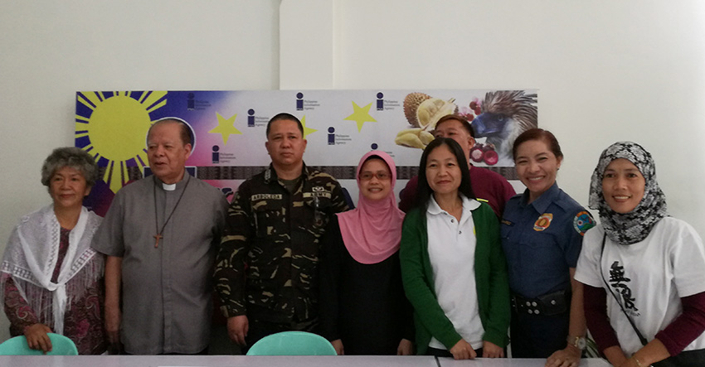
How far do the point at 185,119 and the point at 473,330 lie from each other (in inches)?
85.0

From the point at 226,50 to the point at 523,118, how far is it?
1.99m

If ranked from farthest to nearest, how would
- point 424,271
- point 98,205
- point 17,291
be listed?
point 98,205 → point 17,291 → point 424,271

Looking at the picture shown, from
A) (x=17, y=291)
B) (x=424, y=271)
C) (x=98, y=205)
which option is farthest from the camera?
(x=98, y=205)

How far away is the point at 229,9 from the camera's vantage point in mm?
3094

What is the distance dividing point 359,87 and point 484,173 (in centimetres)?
104

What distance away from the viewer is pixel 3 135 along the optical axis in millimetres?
3096

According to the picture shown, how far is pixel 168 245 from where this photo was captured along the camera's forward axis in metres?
2.30

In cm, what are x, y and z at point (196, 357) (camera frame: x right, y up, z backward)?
(-58, -64, -171)

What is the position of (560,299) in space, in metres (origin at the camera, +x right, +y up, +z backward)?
(0.83, -0.46, -1.84)

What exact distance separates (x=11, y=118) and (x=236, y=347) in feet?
7.05

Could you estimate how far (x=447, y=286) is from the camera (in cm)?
193

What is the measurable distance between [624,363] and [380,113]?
1.91 m

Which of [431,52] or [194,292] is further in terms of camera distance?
[431,52]

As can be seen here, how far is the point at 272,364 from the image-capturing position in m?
1.65

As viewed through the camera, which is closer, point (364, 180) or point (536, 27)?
point (364, 180)

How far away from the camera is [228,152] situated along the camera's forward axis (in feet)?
9.74

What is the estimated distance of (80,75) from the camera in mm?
3092

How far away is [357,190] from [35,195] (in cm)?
214

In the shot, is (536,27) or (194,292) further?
(536,27)

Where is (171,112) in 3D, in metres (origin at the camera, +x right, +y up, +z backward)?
(-1.17, 0.46, -2.97)

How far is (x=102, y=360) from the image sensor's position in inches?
66.7

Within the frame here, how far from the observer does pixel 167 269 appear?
2.28m
